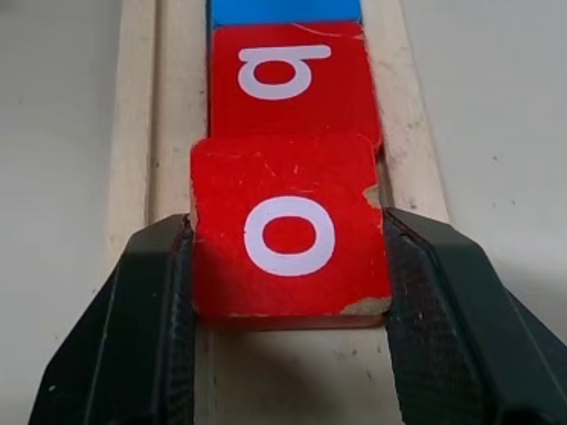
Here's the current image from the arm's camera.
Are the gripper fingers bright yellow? No, they are dark.
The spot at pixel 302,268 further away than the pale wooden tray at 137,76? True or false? False
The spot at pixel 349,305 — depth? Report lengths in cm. Approximately 9.0 centimetres
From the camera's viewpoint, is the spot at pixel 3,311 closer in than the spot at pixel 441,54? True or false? True
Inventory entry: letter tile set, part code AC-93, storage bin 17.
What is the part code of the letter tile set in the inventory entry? The part code of the letter tile set is AC-93.
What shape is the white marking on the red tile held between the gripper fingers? It is a rounded ring, like the letter o.
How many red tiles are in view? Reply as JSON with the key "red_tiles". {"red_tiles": 2}
